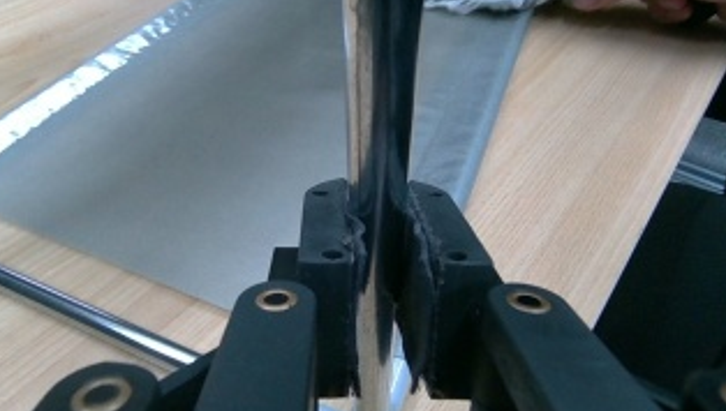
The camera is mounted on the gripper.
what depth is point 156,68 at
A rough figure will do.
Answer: 13 in
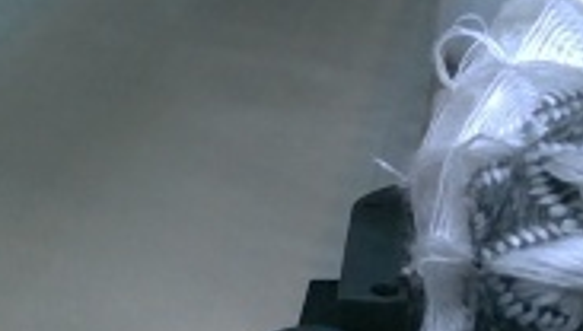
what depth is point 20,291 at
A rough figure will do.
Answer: 11 in
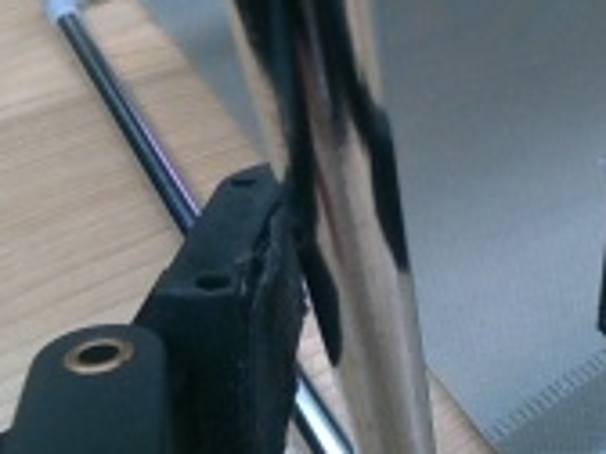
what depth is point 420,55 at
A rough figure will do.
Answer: 10 in
